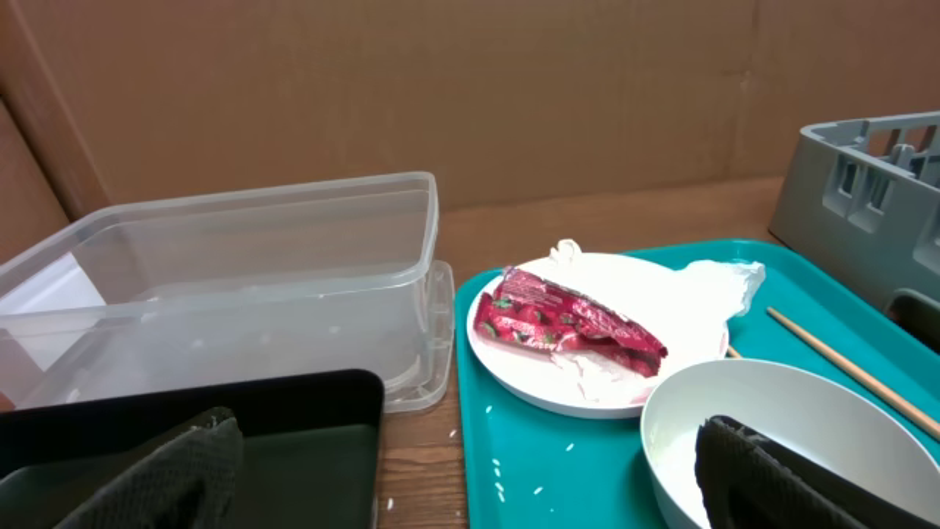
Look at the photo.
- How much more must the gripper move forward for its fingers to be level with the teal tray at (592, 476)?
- 0.12 m
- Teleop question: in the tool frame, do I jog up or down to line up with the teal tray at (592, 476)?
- down
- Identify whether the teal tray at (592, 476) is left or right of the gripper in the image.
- right
